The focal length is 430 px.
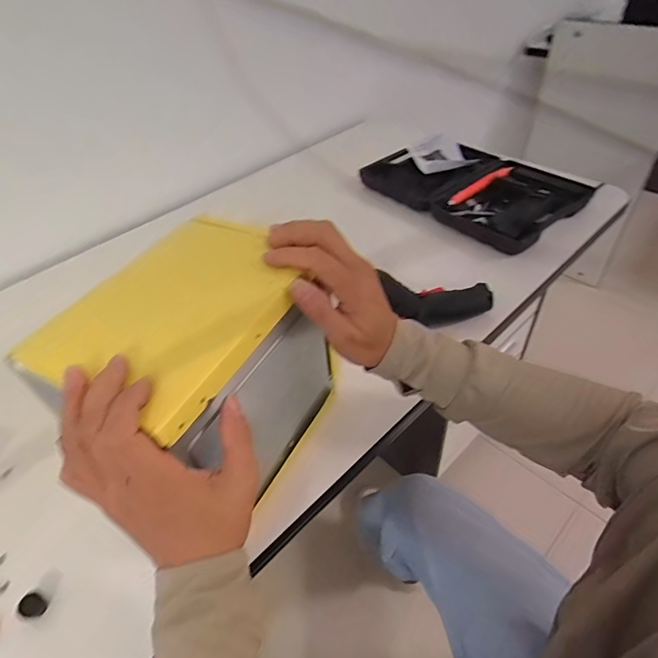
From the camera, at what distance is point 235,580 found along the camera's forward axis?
0.882ft

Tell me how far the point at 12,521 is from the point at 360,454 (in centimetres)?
34.0

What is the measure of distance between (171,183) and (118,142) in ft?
0.29

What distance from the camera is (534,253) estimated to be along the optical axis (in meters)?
0.63

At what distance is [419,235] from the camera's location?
706 millimetres

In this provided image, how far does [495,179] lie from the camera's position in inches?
28.51

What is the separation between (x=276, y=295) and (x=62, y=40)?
0.54 m

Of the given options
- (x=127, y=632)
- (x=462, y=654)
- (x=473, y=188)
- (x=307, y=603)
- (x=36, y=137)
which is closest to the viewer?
(x=127, y=632)

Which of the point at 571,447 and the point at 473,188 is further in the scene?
the point at 473,188

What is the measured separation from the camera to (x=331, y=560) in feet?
3.45

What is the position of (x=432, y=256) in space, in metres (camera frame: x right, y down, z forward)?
(0.168, -0.118, 0.698)

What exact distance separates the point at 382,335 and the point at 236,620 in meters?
0.21

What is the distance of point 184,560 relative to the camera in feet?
0.85

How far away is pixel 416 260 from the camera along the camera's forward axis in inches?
28.29

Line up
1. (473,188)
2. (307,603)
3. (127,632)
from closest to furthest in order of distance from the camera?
(127,632) → (473,188) → (307,603)

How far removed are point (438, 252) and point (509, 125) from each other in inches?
14.71

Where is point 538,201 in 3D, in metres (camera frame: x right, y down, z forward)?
(0.327, -0.199, 0.675)

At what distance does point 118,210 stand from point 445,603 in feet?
2.42

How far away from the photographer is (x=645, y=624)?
309 mm

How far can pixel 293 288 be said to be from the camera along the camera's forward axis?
319 mm

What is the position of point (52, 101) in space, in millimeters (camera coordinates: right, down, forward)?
(-386, -318, 603)

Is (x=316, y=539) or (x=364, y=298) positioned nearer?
(x=364, y=298)

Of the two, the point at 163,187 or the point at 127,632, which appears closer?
the point at 127,632
